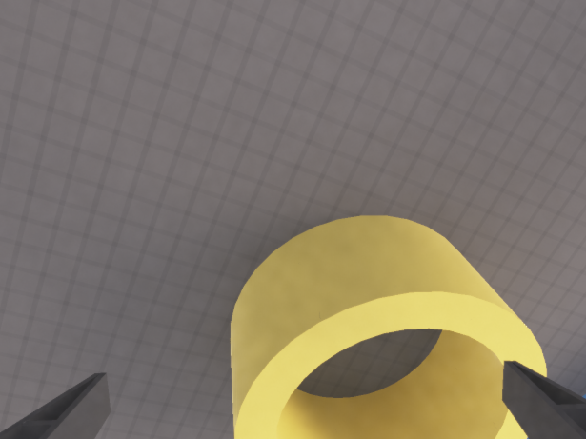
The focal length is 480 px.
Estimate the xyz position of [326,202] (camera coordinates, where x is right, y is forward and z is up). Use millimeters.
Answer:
(12, 166, 6)

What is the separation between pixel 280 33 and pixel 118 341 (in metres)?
0.123

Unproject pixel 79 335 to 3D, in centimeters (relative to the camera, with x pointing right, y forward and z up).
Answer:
(-7.7, 17.5, -4.2)

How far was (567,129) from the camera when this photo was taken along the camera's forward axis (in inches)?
6.57

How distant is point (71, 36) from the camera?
0.434 feet

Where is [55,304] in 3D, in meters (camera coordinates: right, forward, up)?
(-0.082, 0.168, -0.029)

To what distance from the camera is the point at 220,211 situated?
162 mm

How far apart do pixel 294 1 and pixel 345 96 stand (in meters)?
0.032

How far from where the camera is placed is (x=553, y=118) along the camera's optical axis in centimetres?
16.4

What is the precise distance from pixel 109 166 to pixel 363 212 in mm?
86

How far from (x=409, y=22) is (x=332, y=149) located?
4.5 centimetres

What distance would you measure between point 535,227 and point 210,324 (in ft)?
0.427

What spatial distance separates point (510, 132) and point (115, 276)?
0.145 meters

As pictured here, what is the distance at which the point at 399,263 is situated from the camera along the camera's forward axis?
14.1 centimetres

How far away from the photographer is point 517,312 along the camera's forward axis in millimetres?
202

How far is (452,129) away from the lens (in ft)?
0.527

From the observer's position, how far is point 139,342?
180 mm

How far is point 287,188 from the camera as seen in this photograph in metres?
0.161
